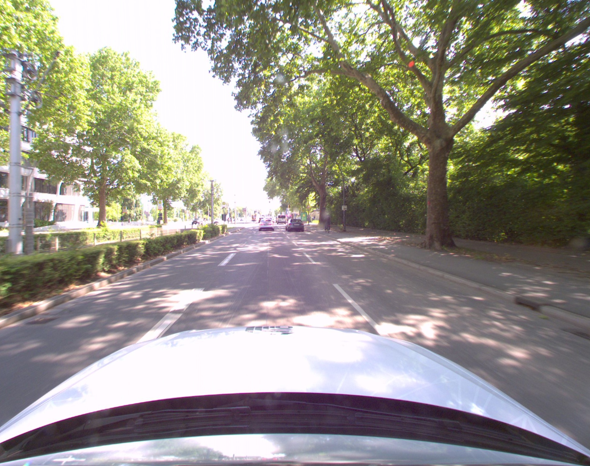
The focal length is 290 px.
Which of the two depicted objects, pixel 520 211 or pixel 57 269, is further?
pixel 520 211

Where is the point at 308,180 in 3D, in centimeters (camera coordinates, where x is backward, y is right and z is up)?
(-4946, 207, 889)

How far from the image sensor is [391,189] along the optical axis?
79.9 feet

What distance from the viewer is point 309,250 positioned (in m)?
14.0

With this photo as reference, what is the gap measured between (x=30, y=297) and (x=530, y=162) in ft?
56.6

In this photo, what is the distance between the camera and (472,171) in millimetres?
15451

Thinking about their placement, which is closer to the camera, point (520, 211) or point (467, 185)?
point (520, 211)

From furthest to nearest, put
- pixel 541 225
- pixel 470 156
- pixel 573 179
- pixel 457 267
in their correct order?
pixel 470 156 > pixel 541 225 > pixel 573 179 > pixel 457 267

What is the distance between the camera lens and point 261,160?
40042 mm

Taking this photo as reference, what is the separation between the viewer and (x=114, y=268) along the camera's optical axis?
8.29 m

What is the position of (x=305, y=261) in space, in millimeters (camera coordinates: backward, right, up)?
(-10272, 286, -962)

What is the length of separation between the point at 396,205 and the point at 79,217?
54.1 m

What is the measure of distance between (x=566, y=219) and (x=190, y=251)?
15635 mm

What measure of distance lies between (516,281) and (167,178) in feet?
135

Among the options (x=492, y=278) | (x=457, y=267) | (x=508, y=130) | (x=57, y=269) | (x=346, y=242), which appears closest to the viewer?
(x=57, y=269)

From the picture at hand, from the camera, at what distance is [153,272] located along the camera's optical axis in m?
8.43

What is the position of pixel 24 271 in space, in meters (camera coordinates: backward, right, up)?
(-4.93, -5.02, -0.71)

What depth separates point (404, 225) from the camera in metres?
23.5

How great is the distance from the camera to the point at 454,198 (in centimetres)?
1758

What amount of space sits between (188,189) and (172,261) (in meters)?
50.1

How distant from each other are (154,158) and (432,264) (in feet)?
125

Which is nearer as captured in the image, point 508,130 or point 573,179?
point 573,179

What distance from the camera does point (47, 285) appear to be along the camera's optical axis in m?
5.69
